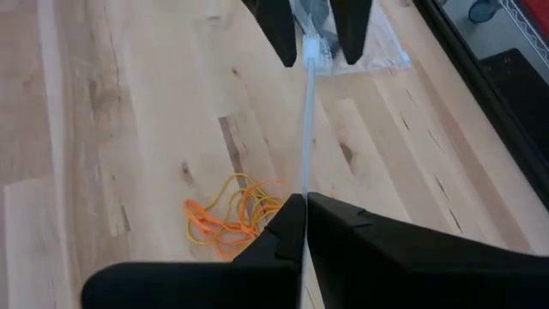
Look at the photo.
Prompt: How much distance separates the camera from the spot at pixel (238, 249) (cm)?
Response: 28.0

Prompt: distance from camera to the spot at pixel (366, 96) (cm)?
Response: 37.1

Prompt: Pick the nearer of the spot at pixel (364, 88) and the spot at pixel (406, 210).
Response: spot at pixel (406, 210)

